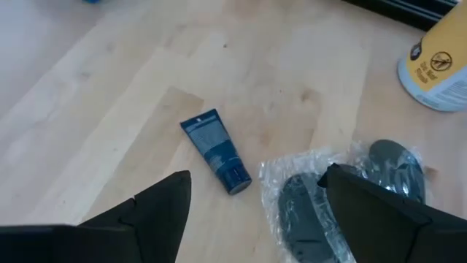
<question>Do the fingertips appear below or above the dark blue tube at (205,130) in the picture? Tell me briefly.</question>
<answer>In the picture, the fingertips are below the dark blue tube at (205,130).</answer>
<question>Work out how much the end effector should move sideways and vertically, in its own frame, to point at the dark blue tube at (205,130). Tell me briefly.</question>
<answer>Move the gripper 4.4 cm left and 3.1 cm down.</answer>
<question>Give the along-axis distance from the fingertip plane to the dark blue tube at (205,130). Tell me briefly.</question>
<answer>Still 15.2 cm.</answer>
